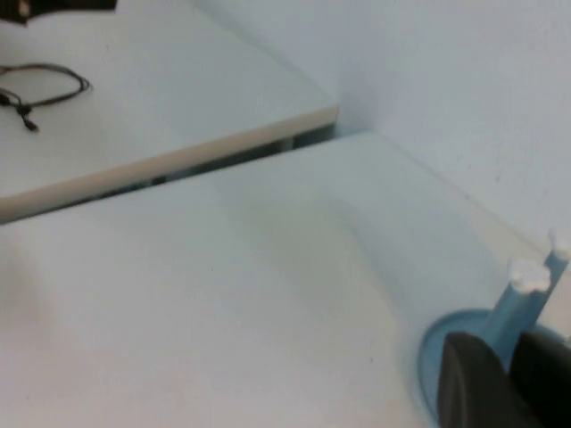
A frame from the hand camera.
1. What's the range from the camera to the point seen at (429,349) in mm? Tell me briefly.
Somewhere near 499 millimetres.
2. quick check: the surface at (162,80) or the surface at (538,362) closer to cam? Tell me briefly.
The surface at (538,362), by the look of it.
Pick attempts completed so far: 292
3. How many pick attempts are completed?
292 attempts
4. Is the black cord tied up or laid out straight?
Looped, with a knot
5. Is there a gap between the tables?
Yes, a dark gap
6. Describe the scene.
Pale, mostly bare tabletops fill the view, with a gap between two of them. A thin dark cord lies on the one at the upper left. At the lower right, dark gripper fingers are near a round blue item and blue pieces with white tips.
